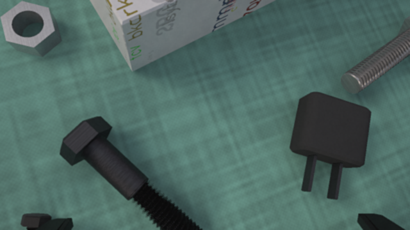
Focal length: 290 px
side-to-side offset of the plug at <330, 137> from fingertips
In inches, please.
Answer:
2.0 inches right.
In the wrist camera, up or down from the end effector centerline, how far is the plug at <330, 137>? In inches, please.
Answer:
I'd say 1.0 inches up.
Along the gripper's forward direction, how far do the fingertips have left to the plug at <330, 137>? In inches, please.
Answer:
Approximately 0.9 inches.
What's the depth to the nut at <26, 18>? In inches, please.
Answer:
Looks like 5.1 inches.
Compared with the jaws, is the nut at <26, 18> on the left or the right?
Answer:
The answer is left.
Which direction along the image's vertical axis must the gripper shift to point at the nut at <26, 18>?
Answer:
It's up.
